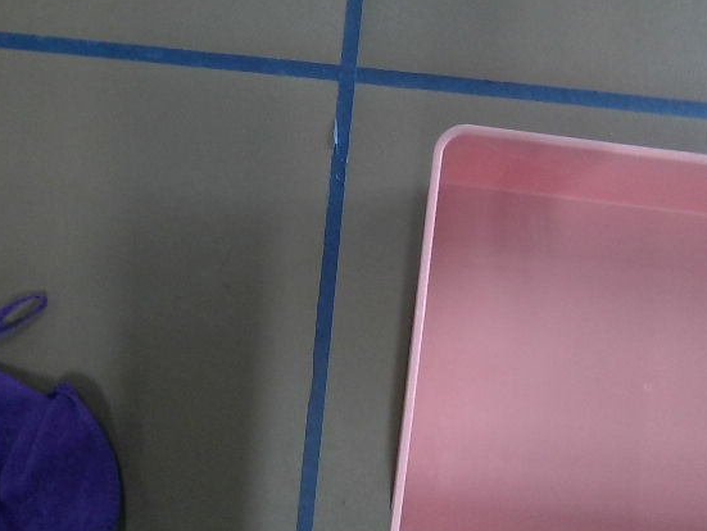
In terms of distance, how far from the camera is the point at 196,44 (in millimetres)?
377

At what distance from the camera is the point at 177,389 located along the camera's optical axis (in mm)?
376

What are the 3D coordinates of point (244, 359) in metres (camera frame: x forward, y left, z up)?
(0.375, 0.068, -0.059)

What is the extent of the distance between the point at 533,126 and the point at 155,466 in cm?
32.0

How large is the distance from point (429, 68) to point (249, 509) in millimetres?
300

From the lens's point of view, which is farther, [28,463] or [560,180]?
[28,463]

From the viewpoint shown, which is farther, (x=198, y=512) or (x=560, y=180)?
(x=198, y=512)

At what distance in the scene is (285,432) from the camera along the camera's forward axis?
0.37m

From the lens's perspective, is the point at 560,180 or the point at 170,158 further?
the point at 170,158

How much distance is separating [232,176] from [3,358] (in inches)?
7.21

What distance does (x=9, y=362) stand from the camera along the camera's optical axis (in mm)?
378

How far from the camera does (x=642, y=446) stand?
367 mm

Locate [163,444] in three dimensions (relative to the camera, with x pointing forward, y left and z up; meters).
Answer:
(0.376, 0.119, -0.112)

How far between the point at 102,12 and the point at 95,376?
0.23 metres

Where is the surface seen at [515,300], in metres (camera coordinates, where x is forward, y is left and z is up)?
(0.370, -0.102, -0.022)

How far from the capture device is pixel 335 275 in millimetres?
374

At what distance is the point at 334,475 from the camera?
373 millimetres

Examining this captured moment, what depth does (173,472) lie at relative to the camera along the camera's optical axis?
0.38 metres

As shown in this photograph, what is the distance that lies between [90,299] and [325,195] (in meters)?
0.16

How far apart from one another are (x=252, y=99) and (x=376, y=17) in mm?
94

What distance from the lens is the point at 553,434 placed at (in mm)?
368
